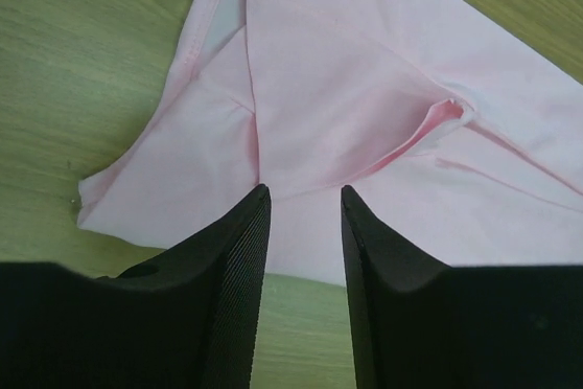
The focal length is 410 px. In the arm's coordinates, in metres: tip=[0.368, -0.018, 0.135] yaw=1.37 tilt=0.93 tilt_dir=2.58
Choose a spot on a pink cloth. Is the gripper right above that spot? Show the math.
Pink cloth: pixel (330, 69)
Where the gripper would land: (230, 170)
Error right in the image ≈ 0.070 m
Error up in the image ≈ 0.067 m
Image right, in the arm's axes = (cos(yaw), sin(yaw)) = (cos(1.37), sin(1.37)) = (0.199, 0.980)
Image up, in the arm's axes = (-sin(yaw), cos(yaw)) = (-0.980, 0.199)
Move = error right × image right + error up × image up = 0.070 × (0.199, 0.980) + 0.067 × (-0.980, 0.199) = (-0.052, 0.082) m
Goal = tip + move = (0.368, -0.018) + (-0.052, 0.082) = (0.316, 0.064) m
Distance to move = √((-0.052)² + 0.082²) = 0.097 m
Lined up (within 0.02 m)? 0.097 ≥ 0.02, so no
